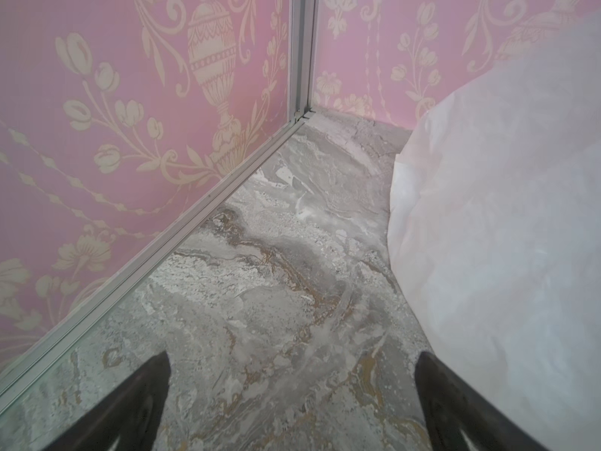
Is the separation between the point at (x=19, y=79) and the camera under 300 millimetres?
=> yep
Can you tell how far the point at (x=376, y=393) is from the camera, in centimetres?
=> 17.2 centimetres
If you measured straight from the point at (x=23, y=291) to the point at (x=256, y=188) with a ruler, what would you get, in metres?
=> 0.220 metres
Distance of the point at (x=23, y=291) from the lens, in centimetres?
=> 19.8 centimetres
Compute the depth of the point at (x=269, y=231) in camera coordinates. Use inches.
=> 10.2 inches
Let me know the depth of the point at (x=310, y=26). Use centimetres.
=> 40.9 centimetres
